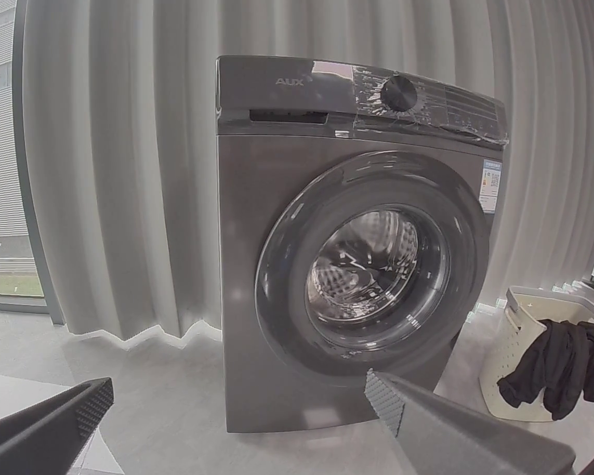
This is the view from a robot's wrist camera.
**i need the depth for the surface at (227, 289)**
About 46.7 cm

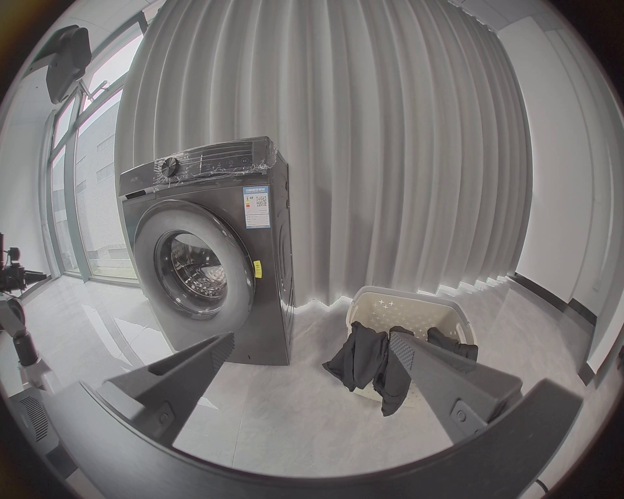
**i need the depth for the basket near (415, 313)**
About 56.1 cm

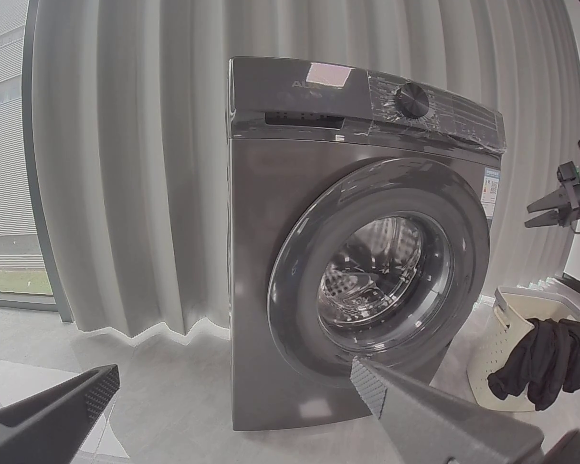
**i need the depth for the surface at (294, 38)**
About 70.9 cm

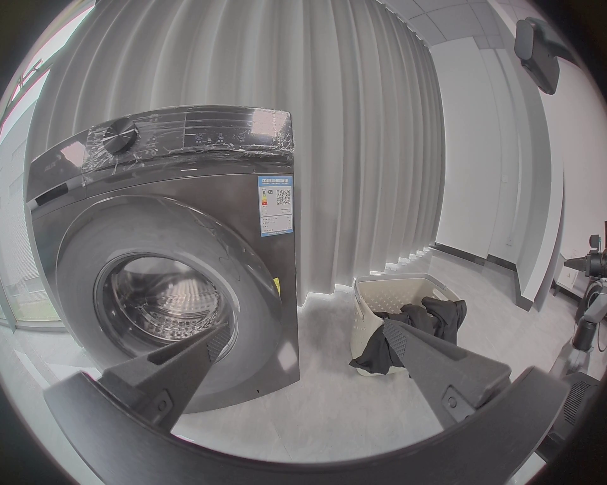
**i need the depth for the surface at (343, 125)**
About 75.2 cm

